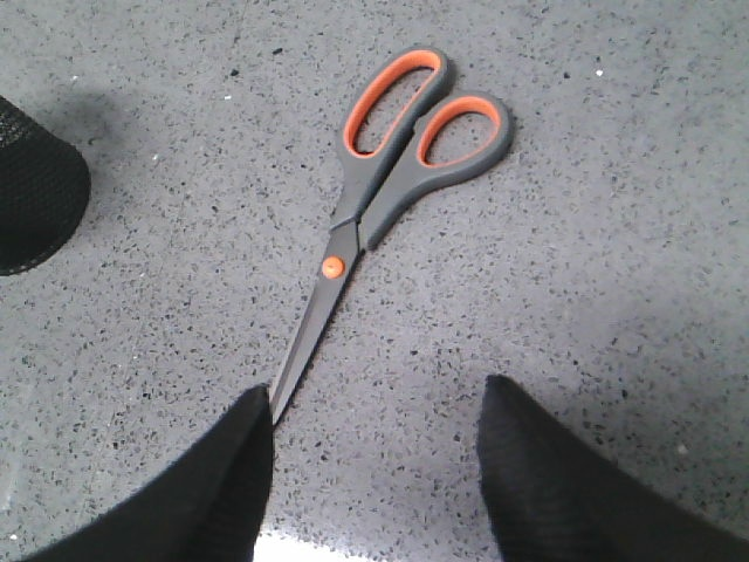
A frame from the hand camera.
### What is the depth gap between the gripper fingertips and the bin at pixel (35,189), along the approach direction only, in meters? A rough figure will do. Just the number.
0.19

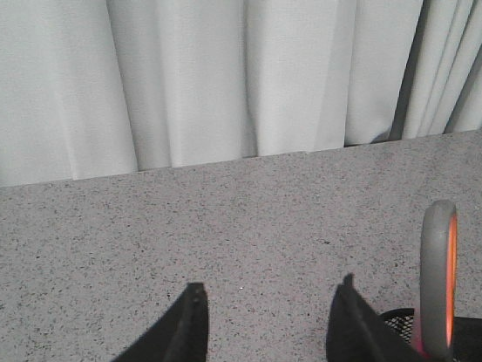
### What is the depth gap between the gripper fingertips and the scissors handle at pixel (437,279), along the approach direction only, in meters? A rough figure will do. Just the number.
0.02

